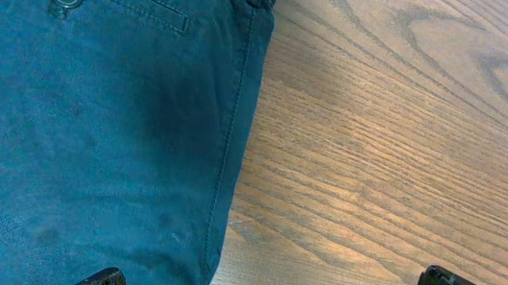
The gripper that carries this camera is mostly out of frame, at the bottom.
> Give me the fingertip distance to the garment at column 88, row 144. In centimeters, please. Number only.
15.0
